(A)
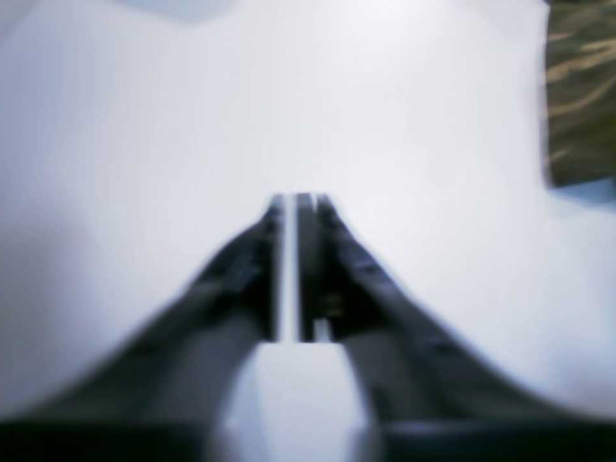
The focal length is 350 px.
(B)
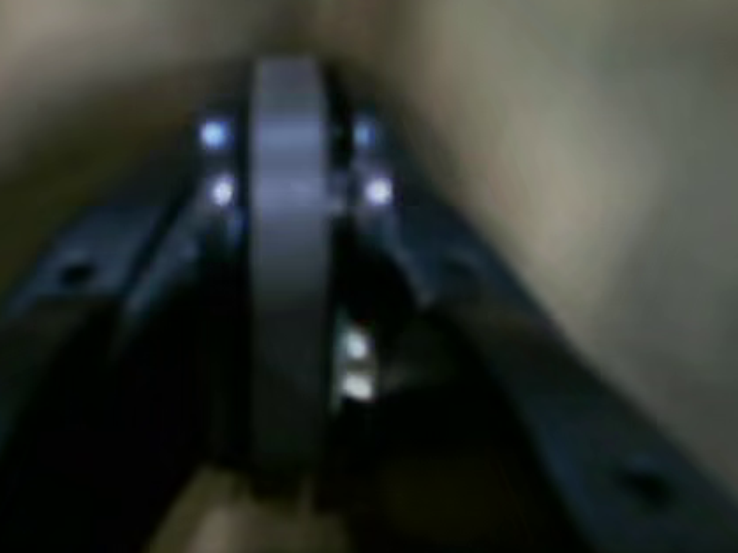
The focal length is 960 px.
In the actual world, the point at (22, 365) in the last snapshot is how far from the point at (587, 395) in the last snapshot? about 43 mm
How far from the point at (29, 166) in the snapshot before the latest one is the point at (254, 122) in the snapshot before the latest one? about 175 mm
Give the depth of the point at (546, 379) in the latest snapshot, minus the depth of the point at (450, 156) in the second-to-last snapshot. -187 mm
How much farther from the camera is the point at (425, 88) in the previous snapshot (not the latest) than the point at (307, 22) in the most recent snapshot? 144 mm
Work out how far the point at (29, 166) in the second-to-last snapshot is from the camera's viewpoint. about 259 mm
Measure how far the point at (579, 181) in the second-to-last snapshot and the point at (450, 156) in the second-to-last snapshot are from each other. about 89 mm
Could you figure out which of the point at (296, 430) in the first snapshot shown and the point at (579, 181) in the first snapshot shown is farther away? the point at (579, 181) in the first snapshot shown
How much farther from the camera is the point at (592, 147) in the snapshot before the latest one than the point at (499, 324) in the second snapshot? 171 mm
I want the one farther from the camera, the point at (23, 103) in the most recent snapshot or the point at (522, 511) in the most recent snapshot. the point at (23, 103) in the most recent snapshot
